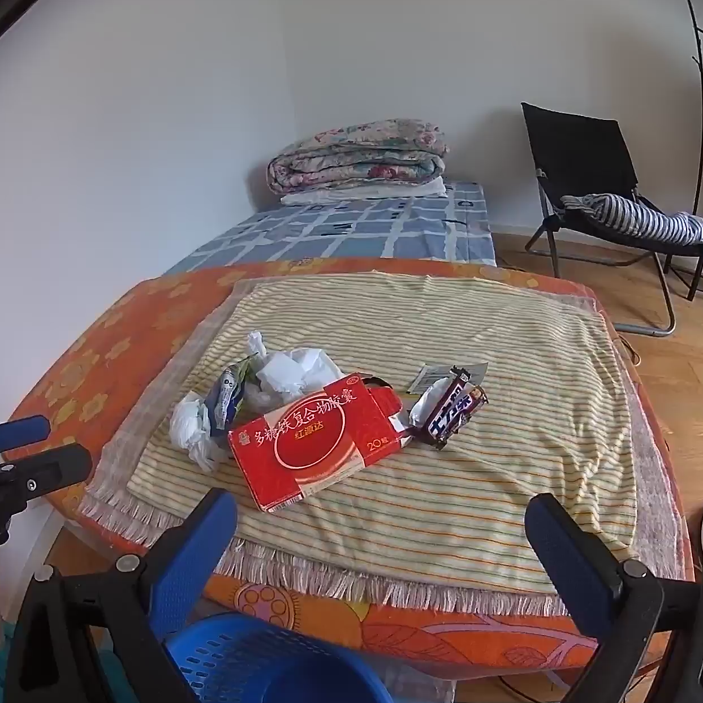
Considering only width, is the red box at (320, 439) too wide to pass between fingers opened to 30 mm? -> yes
The red box at (320, 439) doesn't move. Which way, right or left, does the yellow striped cloth at (430, 515) need to travel in the image to reach it? -> left
The yellow striped cloth at (430, 515): which way does the blue basket at (257, 676) have to move to get there, right or left? -> right
